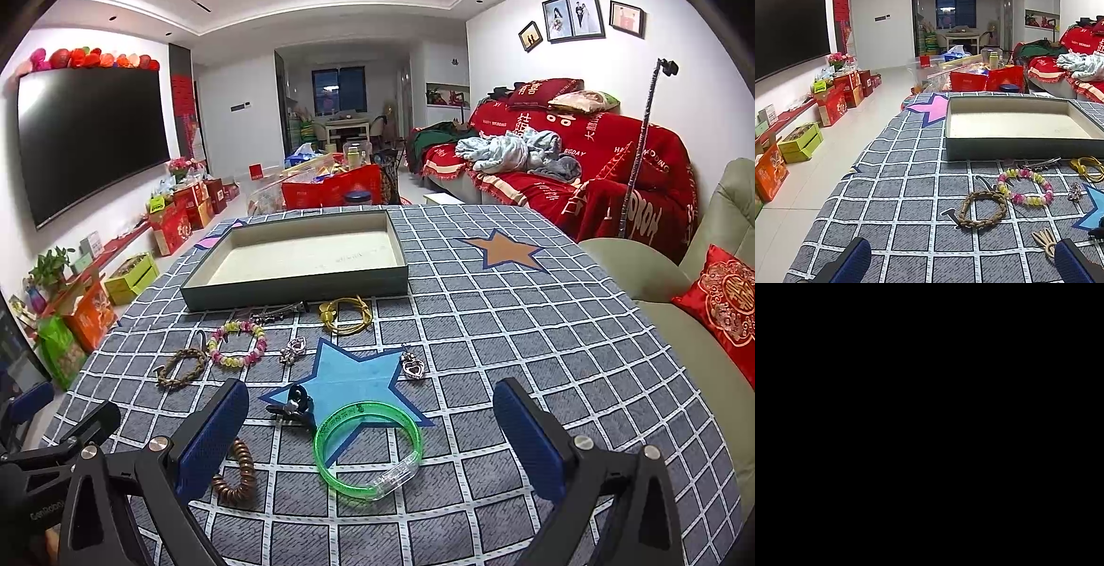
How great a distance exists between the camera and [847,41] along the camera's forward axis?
11.066 ft

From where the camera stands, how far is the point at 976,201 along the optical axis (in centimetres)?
24.2

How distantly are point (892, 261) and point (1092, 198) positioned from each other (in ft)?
0.82

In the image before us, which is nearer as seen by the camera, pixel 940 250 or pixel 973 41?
pixel 940 250

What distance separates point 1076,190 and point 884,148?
1.014 ft

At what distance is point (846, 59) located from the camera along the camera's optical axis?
300.2 cm

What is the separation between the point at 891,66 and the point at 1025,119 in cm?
481.3

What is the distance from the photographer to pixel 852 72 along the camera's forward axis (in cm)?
253.9

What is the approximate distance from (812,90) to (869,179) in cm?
269.5

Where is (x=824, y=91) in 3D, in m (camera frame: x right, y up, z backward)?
(-1.193, 0.598, -2.263)

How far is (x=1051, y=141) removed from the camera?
28.7 centimetres

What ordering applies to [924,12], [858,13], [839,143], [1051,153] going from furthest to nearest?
1. [924,12]
2. [858,13]
3. [839,143]
4. [1051,153]

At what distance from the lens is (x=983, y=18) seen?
17.480ft

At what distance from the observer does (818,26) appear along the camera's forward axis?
2351mm

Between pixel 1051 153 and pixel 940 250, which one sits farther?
pixel 1051 153

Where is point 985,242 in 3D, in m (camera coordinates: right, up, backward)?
(0.052, -0.096, -0.187)

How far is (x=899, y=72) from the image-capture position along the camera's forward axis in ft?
14.43

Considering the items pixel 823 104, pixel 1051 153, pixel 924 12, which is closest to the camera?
pixel 1051 153

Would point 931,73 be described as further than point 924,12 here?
No

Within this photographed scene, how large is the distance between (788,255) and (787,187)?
625 mm

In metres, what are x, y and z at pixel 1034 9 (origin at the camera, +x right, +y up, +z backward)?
(2.085, 3.011, -3.771)

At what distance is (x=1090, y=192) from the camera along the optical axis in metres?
0.22

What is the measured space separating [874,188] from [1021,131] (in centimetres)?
26.9
